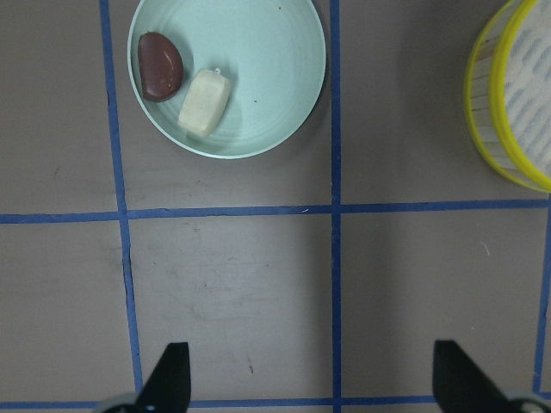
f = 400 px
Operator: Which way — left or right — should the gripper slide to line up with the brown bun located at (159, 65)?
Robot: left
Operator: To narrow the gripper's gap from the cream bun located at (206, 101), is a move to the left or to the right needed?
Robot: left
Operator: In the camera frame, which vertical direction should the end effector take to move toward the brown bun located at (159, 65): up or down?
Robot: up
